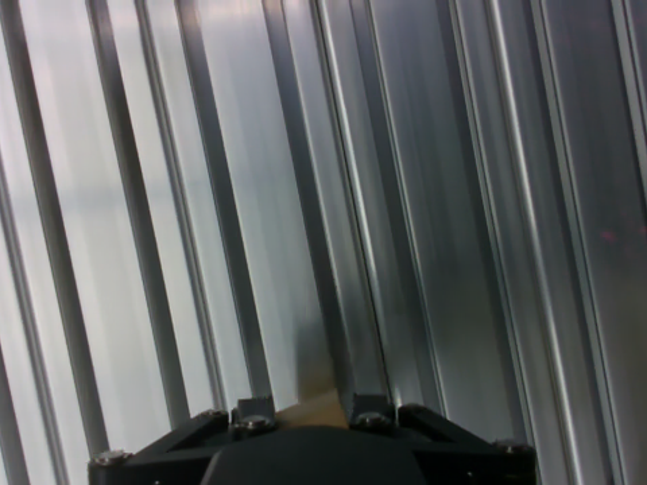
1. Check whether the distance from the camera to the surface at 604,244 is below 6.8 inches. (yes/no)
No
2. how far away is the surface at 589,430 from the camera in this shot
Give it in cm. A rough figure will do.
29 centimetres
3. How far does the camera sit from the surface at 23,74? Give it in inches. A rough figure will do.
11 inches
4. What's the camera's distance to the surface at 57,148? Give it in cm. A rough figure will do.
28 centimetres
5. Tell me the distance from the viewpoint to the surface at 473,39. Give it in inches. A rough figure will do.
11 inches
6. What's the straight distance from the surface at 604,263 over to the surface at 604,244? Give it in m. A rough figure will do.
0.01 metres
